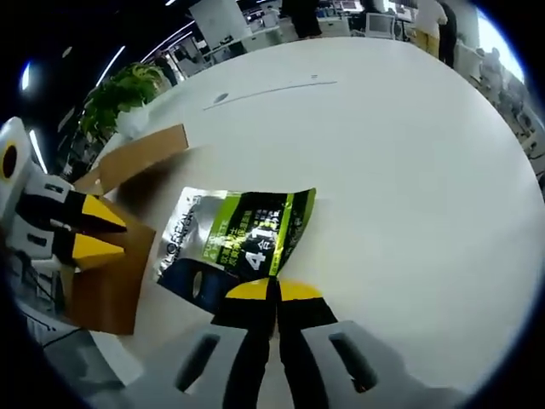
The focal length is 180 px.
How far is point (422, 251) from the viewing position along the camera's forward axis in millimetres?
96

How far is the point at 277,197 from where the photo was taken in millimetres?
160

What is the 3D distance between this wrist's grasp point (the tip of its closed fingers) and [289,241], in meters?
0.025

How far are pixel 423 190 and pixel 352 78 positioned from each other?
0.248 metres

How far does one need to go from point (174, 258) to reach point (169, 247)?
0.058 ft

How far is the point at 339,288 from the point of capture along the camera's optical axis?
0.107 m

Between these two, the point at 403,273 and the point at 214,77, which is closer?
the point at 403,273

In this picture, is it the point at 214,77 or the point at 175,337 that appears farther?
the point at 214,77

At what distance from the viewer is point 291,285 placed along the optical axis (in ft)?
0.309

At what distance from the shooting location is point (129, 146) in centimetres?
14.5

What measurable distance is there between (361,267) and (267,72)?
45.3 cm

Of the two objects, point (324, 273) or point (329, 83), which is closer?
point (324, 273)

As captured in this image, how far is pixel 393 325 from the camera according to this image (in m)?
0.078

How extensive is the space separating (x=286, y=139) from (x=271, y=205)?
0.292ft

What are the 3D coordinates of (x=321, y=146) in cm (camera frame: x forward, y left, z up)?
(17.8, -5.1, 5.7)

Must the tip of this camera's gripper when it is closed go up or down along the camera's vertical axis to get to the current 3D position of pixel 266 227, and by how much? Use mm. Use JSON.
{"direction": "up", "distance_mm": 34}

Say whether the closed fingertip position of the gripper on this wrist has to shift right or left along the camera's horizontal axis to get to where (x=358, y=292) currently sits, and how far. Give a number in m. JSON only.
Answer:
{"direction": "right", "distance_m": 0.047}

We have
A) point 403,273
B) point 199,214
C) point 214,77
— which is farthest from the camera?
point 214,77

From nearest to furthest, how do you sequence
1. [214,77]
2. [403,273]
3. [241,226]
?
[403,273], [241,226], [214,77]

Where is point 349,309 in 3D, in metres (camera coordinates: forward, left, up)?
(0.097, -0.051, -0.073)

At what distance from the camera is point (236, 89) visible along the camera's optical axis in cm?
35.4

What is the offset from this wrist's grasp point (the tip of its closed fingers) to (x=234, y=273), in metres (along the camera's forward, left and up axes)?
(0.006, 0.042, -0.003)

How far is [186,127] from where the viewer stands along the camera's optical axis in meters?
0.327

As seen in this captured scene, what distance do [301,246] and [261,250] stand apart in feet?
0.101

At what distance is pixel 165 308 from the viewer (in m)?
0.134

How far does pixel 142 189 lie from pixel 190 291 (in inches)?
9.01

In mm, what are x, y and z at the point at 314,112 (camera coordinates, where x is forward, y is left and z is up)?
(215, -55, 119)
